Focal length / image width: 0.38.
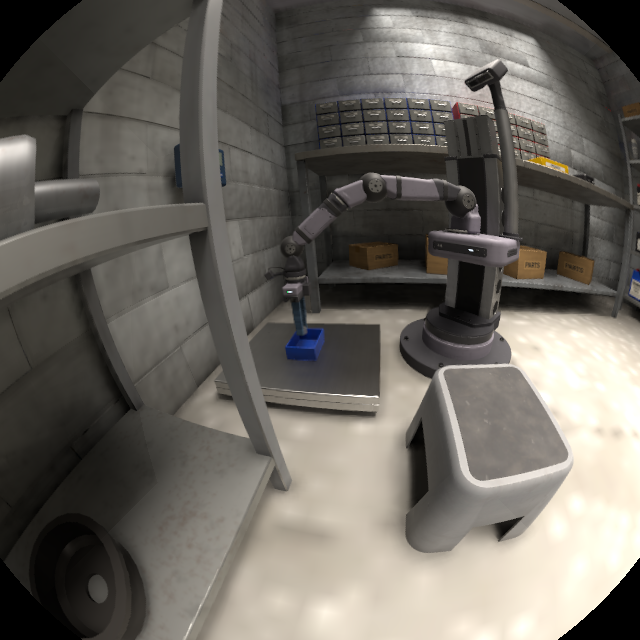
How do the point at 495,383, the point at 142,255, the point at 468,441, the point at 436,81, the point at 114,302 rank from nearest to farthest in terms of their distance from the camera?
the point at 468,441 → the point at 495,383 → the point at 114,302 → the point at 142,255 → the point at 436,81

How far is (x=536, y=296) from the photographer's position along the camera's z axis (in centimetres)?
132.0

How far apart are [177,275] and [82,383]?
46.2 cm

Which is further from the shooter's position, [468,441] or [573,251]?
[573,251]

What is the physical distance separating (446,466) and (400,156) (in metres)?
1.278

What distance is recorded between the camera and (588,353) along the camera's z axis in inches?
24.52

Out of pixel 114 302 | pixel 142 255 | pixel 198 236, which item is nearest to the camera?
pixel 198 236

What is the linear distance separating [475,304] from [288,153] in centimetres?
162.6

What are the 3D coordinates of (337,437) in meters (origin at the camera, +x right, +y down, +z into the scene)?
(0.045, 0.305, 0.572)

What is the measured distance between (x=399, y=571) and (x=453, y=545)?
10.6cm

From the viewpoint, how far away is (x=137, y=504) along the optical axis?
0.241m

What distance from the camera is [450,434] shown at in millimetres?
299

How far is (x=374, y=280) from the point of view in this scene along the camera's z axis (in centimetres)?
122.4

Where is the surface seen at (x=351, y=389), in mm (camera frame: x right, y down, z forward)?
(85, 188, 629)

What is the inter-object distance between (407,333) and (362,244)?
734mm

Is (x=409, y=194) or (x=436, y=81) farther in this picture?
(x=436, y=81)

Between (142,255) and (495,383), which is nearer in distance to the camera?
(495,383)

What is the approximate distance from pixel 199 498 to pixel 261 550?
0.172 metres

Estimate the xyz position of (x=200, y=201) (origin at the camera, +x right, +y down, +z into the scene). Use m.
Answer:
(-0.126, -0.125, 0.210)

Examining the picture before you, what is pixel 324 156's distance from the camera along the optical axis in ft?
3.221

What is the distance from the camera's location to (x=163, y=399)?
62.0 cm

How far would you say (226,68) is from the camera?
659 mm

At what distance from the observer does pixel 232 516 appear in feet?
0.850
